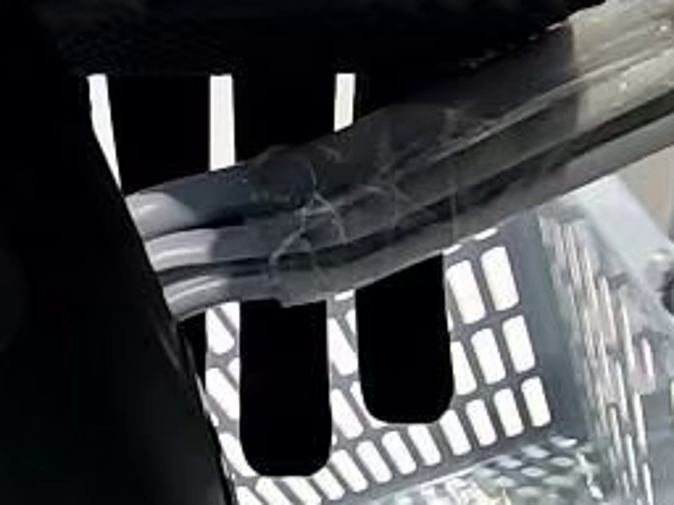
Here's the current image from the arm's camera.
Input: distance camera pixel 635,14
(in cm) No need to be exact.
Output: 9 centimeters
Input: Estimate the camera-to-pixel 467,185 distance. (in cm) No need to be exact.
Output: 9 centimeters
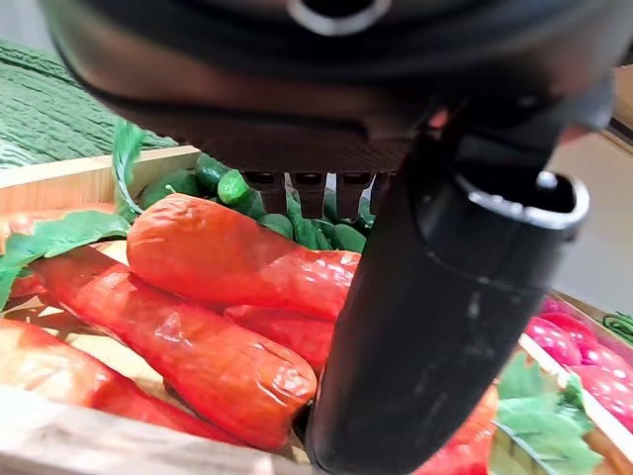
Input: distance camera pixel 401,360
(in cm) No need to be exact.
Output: 6 centimeters
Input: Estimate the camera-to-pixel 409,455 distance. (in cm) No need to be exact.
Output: 7 centimeters
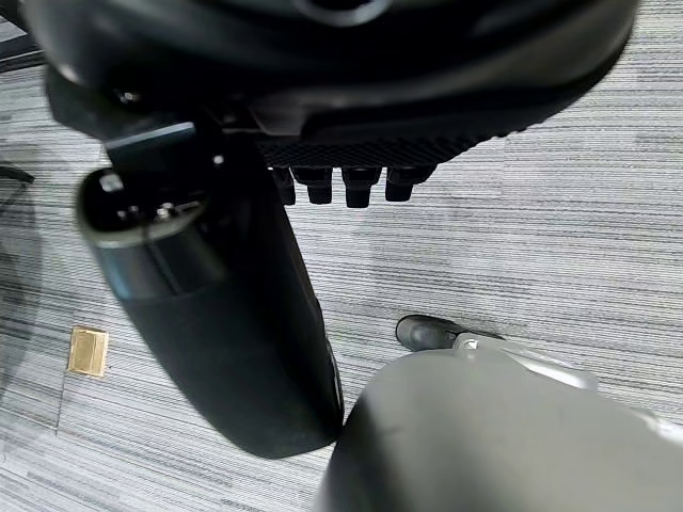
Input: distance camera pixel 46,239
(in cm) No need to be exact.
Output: 86 centimeters
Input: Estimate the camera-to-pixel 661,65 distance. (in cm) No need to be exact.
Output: 52 centimeters
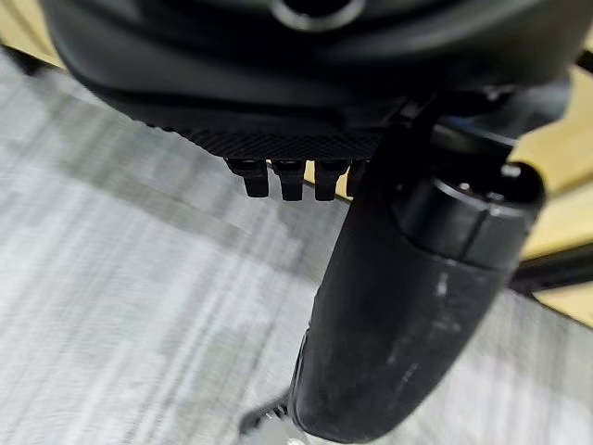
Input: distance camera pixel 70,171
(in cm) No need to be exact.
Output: 57 centimeters
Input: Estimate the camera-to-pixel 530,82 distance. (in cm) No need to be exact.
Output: 4 centimeters
